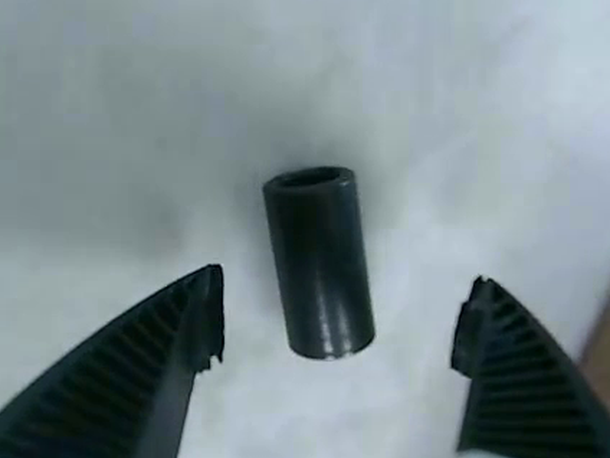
From where this photo was taken, how far away is the point at <522, 130>? In meters, please. Tell me briefly. 0.147 m, roughly.
Is the black sleeve seen at <318, 261> in excess of 0.31 m from the lens? no
Under 0.065 m from the camera, the point at <389, 208>? no
Does the gap between the lens and the point at <566, 159> exceed 0.08 m? yes
Estimate the distance from the camera to the point at <318, 321>. In meters, please. Tell me briefly. Close to 0.128 m.
What's the z-distance of the point at <415, 59> from the camera? In meters, please. Tell me briefly. 0.135 m or so.
At what distance from the camera does the point at <524, 221> appear? In meters, please. Tell me briefly. 0.154 m, roughly.
